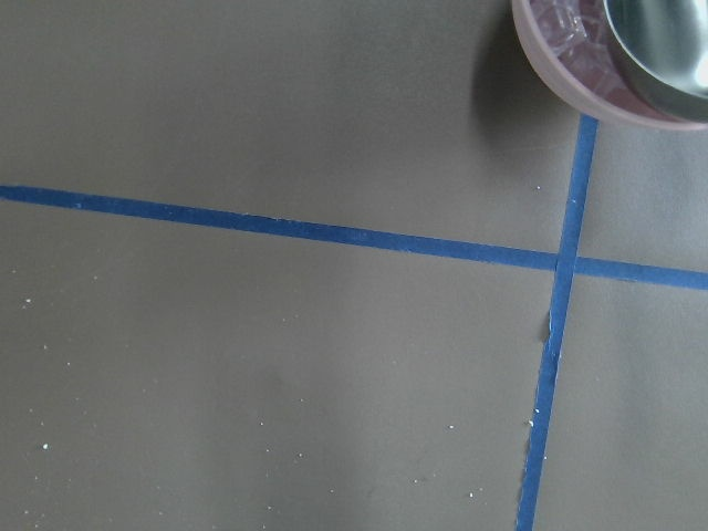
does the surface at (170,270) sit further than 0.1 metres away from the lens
Yes

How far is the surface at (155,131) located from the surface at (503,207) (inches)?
8 inches

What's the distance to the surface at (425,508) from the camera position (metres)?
0.31 metres

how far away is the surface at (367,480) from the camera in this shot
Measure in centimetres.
31 centimetres

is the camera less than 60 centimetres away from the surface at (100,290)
Yes

